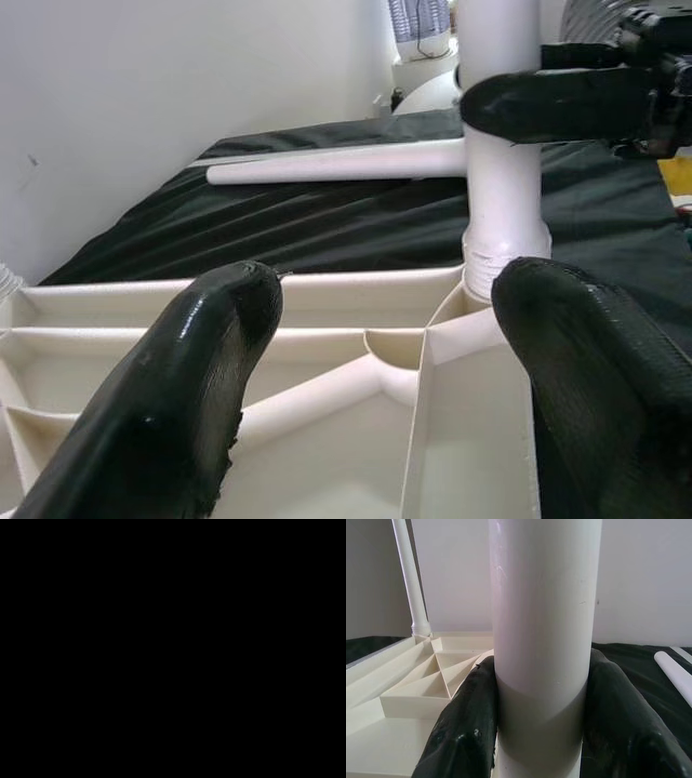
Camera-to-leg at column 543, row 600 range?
Roughly 6.1 cm.
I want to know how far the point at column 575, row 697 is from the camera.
Roughly 7.0 cm.
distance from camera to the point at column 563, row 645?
Roughly 6.4 cm.
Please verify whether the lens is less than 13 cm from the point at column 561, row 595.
Yes.
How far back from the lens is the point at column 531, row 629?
Roughly 6.3 cm.
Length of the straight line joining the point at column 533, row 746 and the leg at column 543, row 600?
Roughly 4.9 cm.
